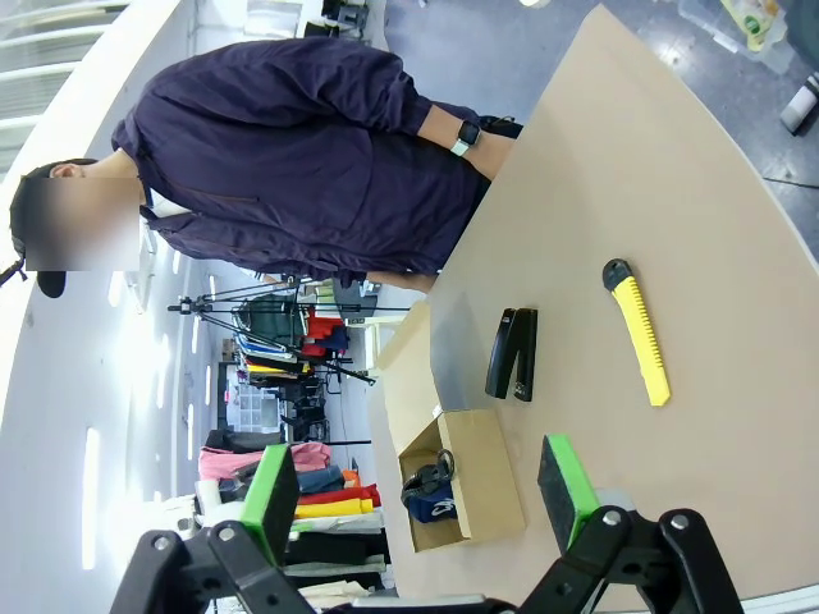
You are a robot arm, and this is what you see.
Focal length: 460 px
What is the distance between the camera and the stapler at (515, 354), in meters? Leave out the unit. 0.558
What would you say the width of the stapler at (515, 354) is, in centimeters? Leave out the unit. 5.6
